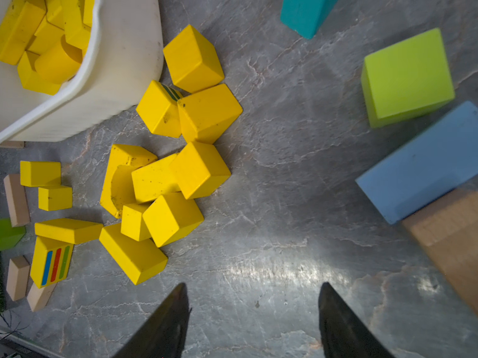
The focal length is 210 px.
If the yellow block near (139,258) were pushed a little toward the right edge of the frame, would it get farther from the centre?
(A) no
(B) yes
A
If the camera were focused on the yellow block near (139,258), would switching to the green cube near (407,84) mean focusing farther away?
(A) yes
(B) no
B
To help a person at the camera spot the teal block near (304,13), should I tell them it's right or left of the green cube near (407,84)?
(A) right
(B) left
B
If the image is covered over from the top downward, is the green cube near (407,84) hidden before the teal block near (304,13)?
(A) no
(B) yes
A
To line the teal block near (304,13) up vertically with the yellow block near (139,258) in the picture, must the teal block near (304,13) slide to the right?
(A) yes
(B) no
B
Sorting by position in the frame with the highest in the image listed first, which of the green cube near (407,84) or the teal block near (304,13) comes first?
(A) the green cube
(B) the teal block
B
